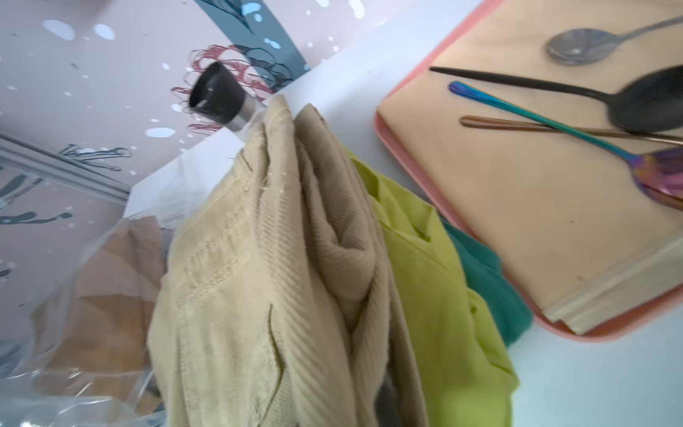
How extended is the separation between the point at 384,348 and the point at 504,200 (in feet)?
0.579

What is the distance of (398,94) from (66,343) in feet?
1.310

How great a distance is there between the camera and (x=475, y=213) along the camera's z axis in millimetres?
214

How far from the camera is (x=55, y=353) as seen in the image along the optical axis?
23.6 cm

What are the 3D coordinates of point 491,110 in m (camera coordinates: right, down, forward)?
(0.138, -0.089, 0.235)

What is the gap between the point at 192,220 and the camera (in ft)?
0.775

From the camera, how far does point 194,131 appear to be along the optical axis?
1.891 ft

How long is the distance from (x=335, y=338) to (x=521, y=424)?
173 mm

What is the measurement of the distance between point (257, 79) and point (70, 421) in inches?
18.57

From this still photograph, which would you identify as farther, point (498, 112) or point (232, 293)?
point (498, 112)

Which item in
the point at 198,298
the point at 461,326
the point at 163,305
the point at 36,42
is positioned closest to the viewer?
the point at 461,326

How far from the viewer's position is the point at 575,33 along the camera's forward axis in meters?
0.214

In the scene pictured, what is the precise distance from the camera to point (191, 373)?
0.566ft

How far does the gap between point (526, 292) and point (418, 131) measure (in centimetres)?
16.3

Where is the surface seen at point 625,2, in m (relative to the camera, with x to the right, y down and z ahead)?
(0.231, -0.160, 0.203)

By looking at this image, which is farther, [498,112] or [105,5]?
[105,5]

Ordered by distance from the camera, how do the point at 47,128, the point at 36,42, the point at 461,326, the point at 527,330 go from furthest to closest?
the point at 47,128, the point at 36,42, the point at 527,330, the point at 461,326

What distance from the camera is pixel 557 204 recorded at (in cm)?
18.8

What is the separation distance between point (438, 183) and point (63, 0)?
1.850ft

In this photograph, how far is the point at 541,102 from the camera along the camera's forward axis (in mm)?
213

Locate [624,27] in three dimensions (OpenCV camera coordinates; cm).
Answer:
(22.4, -13.7, 19.8)

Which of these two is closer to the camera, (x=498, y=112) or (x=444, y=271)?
(x=444, y=271)

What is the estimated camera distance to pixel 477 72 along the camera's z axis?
0.250 metres
